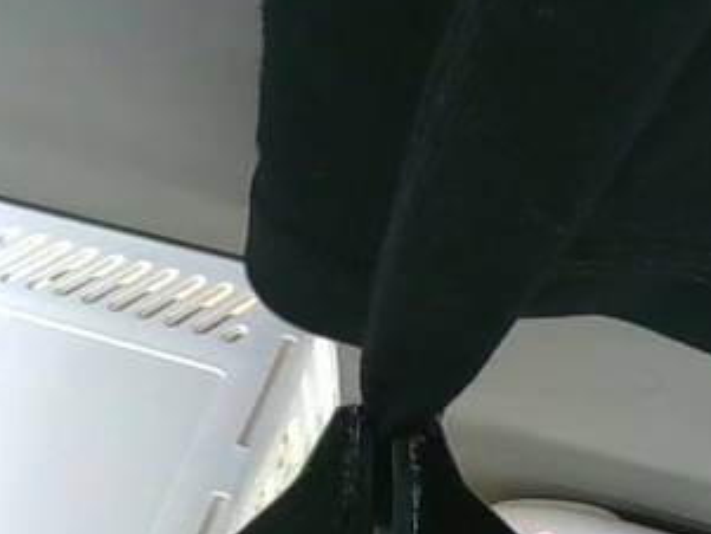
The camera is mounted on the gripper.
### Am I right that pixel <112, 497> is closer to the camera than the cloth @ <676, 29>, or not? Answer yes or no.
no

### Looking at this photo, would you say pixel <664, 95> is nearer to the camera than pixel <93, 209>? Answer yes or no.
yes

### How do pixel <53, 341> and pixel <615, 126> compare, which is closer to the camera?
Pixel <615, 126> is in front.

### From the viewpoint of this shot, is pixel <561, 161> under 30 cm away? Answer yes or no.
yes

### Q: distance between pixel <589, 114> and pixel <93, 209>? No need to be exact.
The distance is about 12 cm.

### Given 19 cm, is pixel <589, 114> nearer the camera than that? Answer yes or no.
yes

